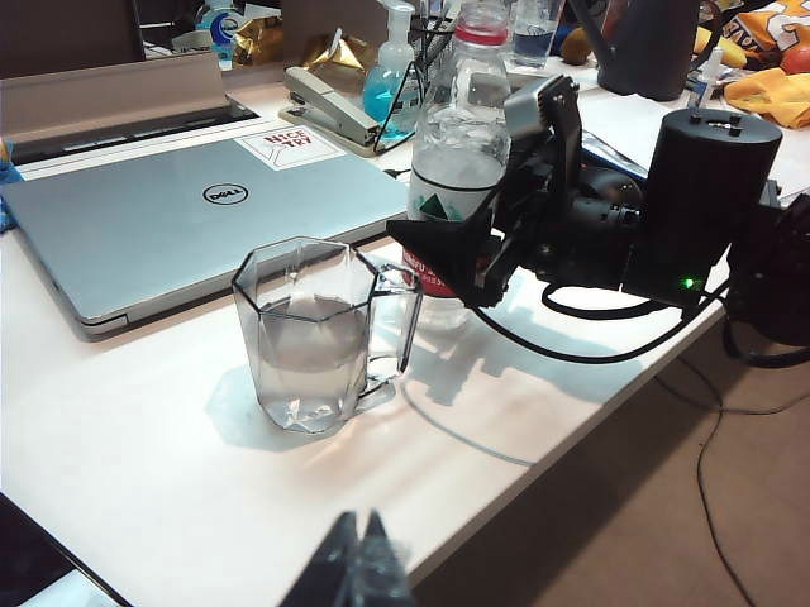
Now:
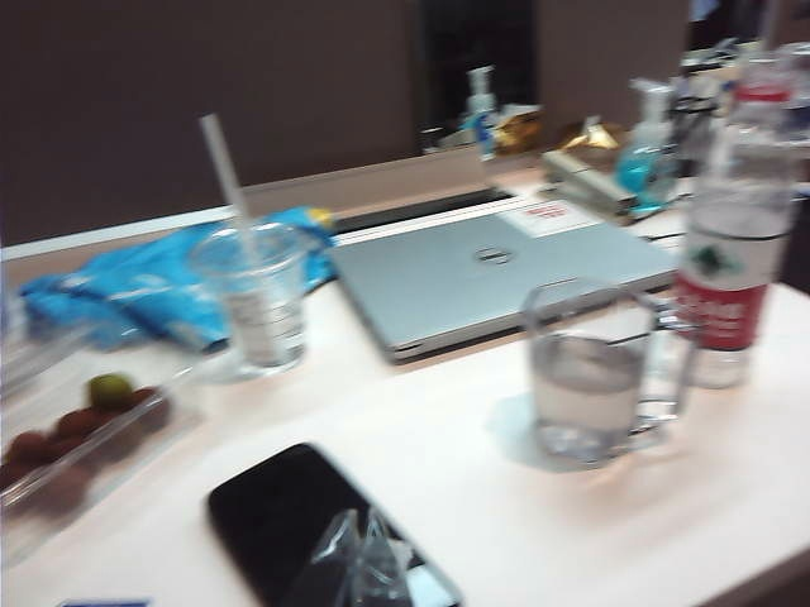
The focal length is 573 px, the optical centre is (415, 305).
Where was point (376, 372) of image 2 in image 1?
[69, 352]
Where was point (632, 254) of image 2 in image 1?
[376, 190]
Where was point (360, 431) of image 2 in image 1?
[40, 434]
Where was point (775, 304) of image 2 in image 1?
hidden
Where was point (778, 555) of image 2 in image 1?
[490, 503]
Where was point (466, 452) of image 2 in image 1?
[180, 441]
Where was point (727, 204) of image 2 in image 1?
[446, 153]
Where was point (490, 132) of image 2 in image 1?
[232, 34]
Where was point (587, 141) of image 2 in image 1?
[336, 57]
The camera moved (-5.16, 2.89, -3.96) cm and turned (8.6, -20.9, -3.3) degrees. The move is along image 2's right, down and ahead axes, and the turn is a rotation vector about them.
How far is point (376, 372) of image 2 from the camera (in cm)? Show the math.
Match in image 1: (69, 352)
Lens distortion: small
Without the rotation = (69, 352) rotated by (-8.6, 20.9, 3.3) degrees = (304, 417)
Disparity in x = 304 - 376 = -72 px
Pixels from centre = 304 - 415 = -111 px
Depth = (focal length * move right - pixels from centre * move ahead) / disparity = (573 * (-5.16) - (-111) * (-3.96)) / (-72) = (-2956.68 - 439.56) / (-72) = -3396.24 / (-72) = 47.2 cm
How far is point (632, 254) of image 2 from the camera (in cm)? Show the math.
Match in image 1: (376, 190)
Lens distortion: small
Without the rotation = (376, 190) rotated by (-8.6, 20.9, 3.3) degrees = (594, 279)
Disparity in x = 594 - 632 = -38 px
Pixels from centre = 594 - 415 = 179 px
Depth = (focal length * move right - pixels from centre * move ahead) / disparity = (573 * (-5.16) - 179 * (-3.96)) / (-38) = (-2956.68 - (-708.84)) / (-38) = -2247.84 / (-38) = 59.2 cm
